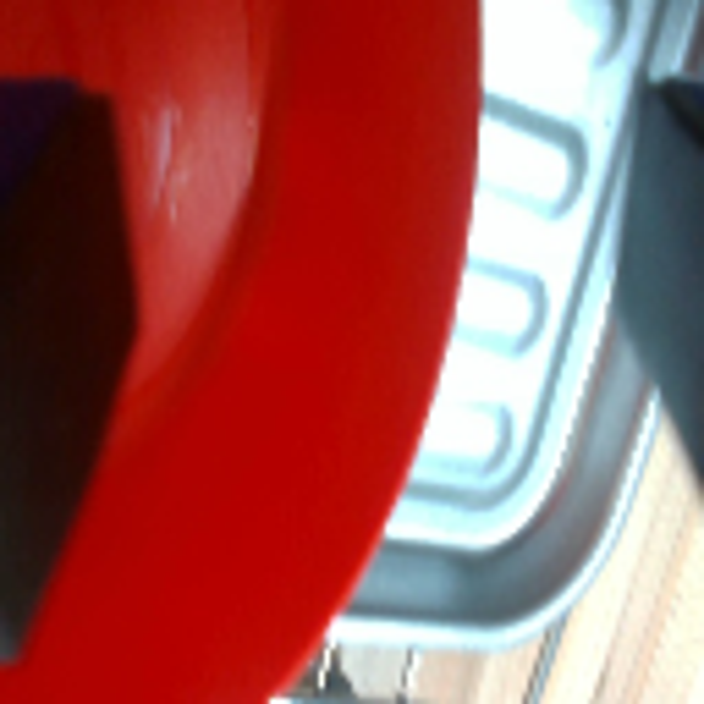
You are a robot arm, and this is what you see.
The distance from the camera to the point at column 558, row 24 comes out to 15 centimetres.
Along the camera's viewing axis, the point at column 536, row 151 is 16 centimetres out.
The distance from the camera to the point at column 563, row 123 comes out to 15 centimetres.
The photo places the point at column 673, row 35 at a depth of 15 centimetres.
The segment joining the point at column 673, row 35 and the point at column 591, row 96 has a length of 2 centimetres.
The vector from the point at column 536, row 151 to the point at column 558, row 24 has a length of 2 centimetres.
